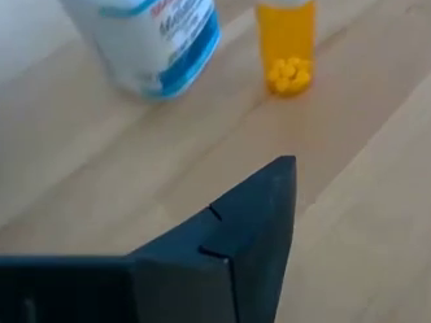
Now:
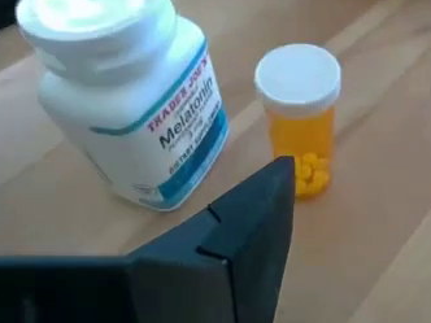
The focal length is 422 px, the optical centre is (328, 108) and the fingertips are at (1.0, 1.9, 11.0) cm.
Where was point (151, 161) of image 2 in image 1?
[152, 47]
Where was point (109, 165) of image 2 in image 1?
[113, 52]
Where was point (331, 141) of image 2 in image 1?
[312, 44]
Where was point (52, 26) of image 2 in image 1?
out of view
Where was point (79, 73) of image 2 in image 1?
out of view
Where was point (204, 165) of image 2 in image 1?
[198, 62]
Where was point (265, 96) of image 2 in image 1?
out of view
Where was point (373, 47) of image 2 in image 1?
out of view
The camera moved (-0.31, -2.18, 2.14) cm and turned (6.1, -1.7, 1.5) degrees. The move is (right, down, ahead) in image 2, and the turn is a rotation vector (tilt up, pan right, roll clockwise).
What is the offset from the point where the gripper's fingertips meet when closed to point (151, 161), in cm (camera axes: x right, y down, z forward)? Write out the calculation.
Same point in image 1: (152, 47)
Lens distortion: small
With the camera's turn undone = (152, 47) rotated by (-6.1, 1.7, -1.5) degrees = (167, 97)
Disparity in y = 97 - 161 = -64 px
Pixels from centre = 97 - 108 = -11 px
Depth = (focal length * move down - pixels from centre * move ahead) / disparity = (422 * (-2.18) - (-11) * 2.14) / (-64) = (-919.96 - (-23.54)) / (-64) = -896.42 / (-64) = 14.0 cm
Right of the camera = (x - centre x) * depth / focal length = (151 - 328) * 14.0 / 422 = -5.9 cm
Down from the camera = (y - centre y) * depth / focal length = (161 - 108) * 14.0 / 422 = 1.8 cm
Offset = (right, down, depth) - fingertips = (-5.9, 1.8, 14.0) - (1.0, 1.9, 11.0) = (-6.9, -0.1, 3.0) cm
Between the fingers? no
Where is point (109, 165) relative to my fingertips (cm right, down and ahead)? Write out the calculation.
Same point in image 1: (113, 52)
Lens distortion: small
With the camera's turn undone = (113, 52) rotated by (-6.1, 1.7, -1.5) degrees = (129, 103)
Disparity in y = 103 - 165 = -62 px
Pixels from centre = 103 - 108 = -5 px
Depth = (focal length * move down - pixels from centre * move ahead) / disparity = (422 * (-2.18) - (-5) * 2.14) / (-62) = (-919.96 - (-10.7)) / (-62) = -909.26 / (-62) = 14.7 cm
Right of the camera = (x - centre x) * depth / focal length = (109 - 328) * 14.7 / 422 = -7.6 cm
Down from the camera = (y - centre y) * depth / focal length = (165 - 108) * 14.7 / 422 = 2.0 cm
Offset = (right, down, depth) - fingertips = (-7.6, 2.0, 14.7) - (1.0, 1.9, 11.0) = (-8.6, 0.1, 3.7) cm
Between the fingers? no
